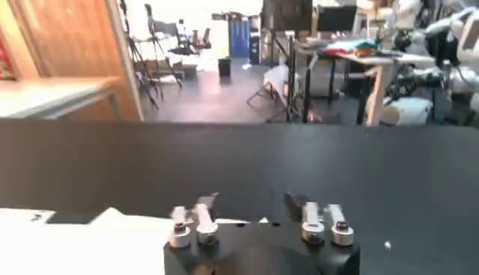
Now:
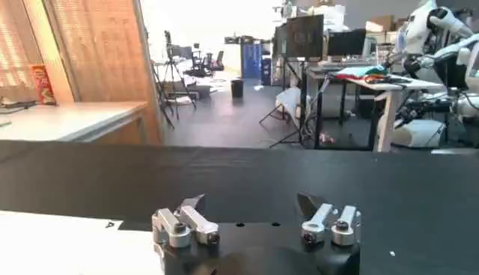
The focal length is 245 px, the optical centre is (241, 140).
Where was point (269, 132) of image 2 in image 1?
[256, 111]
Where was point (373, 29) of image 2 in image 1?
[363, 5]
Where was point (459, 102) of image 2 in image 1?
[450, 76]
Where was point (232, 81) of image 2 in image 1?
[219, 60]
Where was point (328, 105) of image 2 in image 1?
[317, 84]
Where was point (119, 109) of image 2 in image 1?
[88, 84]
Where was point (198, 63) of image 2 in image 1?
[184, 41]
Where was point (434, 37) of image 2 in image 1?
[426, 11]
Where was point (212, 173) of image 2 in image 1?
[179, 151]
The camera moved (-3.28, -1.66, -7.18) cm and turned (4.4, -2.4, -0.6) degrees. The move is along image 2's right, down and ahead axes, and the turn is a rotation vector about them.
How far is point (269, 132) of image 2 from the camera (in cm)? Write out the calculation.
Match in image 1: (256, 111)
Lens distortion: small
Corrected for the turn = (256, 111) rotated by (-4.4, 2.4, 0.6) degrees = (266, 130)
Disparity in x = 266 - 269 = -3 px, too small to triangulate
Depth ≈ 319.0 cm
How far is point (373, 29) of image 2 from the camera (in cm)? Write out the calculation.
Match in image 1: (363, 5)
Lens distortion: small
Corrected for the turn = (363, 5) rotated by (-4.4, 2.4, 0.6) degrees = (372, 27)
Disparity in y = 27 - 29 = -2 px, too small to triangulate
Depth ≈ 694.5 cm
